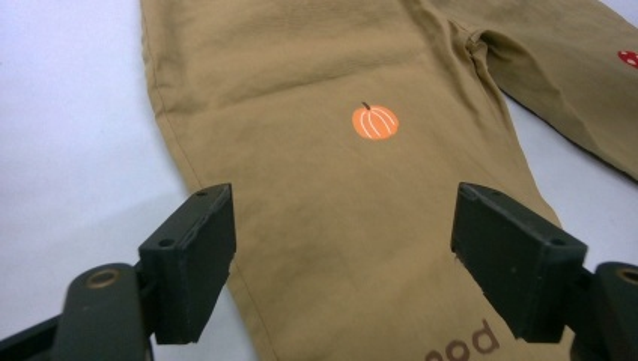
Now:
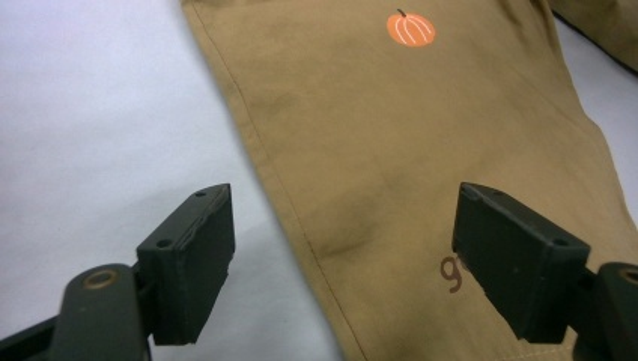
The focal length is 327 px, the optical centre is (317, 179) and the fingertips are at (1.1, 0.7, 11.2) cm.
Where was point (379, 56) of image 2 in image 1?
[345, 152]
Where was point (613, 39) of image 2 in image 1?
[561, 120]
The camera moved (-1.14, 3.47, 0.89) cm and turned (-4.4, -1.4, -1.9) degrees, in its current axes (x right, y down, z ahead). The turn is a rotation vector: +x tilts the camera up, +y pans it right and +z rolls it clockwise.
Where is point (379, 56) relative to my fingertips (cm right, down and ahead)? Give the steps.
In image 1: (345, 152)
Lens distortion: small
With the camera's turn undone = (345, 152) rotated by (4.4, 1.4, 1.9) degrees = (355, 128)
Shift in y = 128 - 56 = 72 px
Pixels from centre = 128 - 179 = -51 px
Depth = (focal length * move down - pixels from centre * move ahead) / shift = (327 * 3.47 - (-51) * 0.89) / 72 = (1134.69 - (-45.39)) / 72 = 1180.08 / 72 = 16.4 cm
Right of the camera = (x - centre x) * depth / focal length = (379 - 317) * 16.4 / 327 = 3.1 cm
Down from the camera = (y - centre y) * depth / focal length = (56 - 179) * 16.4 / 327 = -6.2 cm
From the fingertips = (right, down, depth) - fingertips = (3.1, -6.2, 16.4) - (1.1, 0.7, 11.2) = (2.0, -6.9, 5.2) cm
Is that point where the fingertips would close? no
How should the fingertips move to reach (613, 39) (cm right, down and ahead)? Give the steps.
In image 1: (561, 120)
Lens distortion: small
With the camera's turn undone = (561, 120) rotated by (4.4, 1.4, 1.9) degrees = (580, 101)
Shift in y = 101 - 39 = 62 px
Pixels from centre = 101 - 179 = -78 px
Depth = (focal length * move down - pixels from centre * move ahead) / shift = (327 * 3.47 - (-78) * 0.89) / 62 = (1134.69 - (-69.42)) / 62 = 1204.11 / 62 = 19.4 cm
Right of the camera: about 17.7 cm
Down from the camera: about -8.4 cm
From the fingertips = (right, down, depth) - fingertips = (17.7, -8.4, 19.4) - (1.1, 0.7, 11.2) = (16.6, -9.1, 8.2) cm
Is that point where the fingertips would close? no
